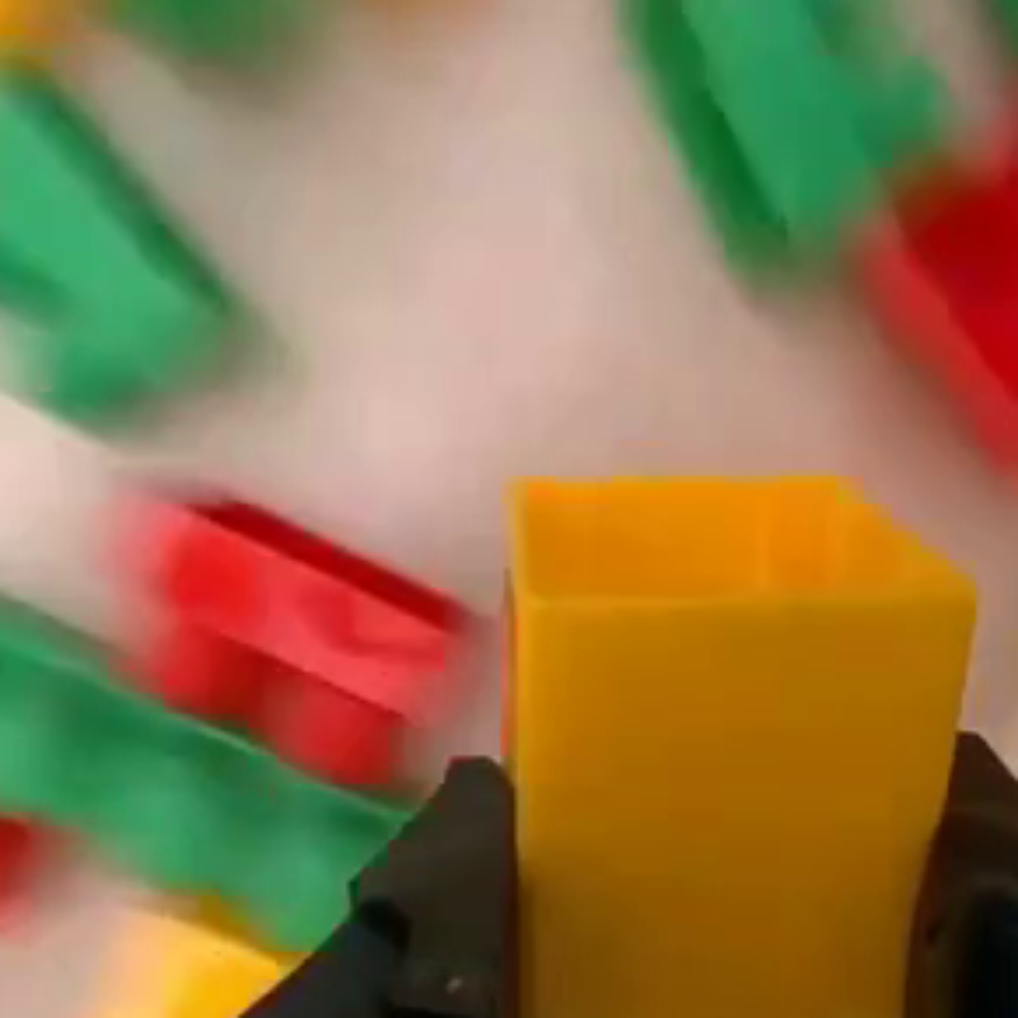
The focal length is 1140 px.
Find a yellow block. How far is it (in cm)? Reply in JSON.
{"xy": [732, 750], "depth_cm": 8.3}
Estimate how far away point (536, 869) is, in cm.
8.9
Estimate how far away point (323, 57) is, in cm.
22.1
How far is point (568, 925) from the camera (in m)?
0.09
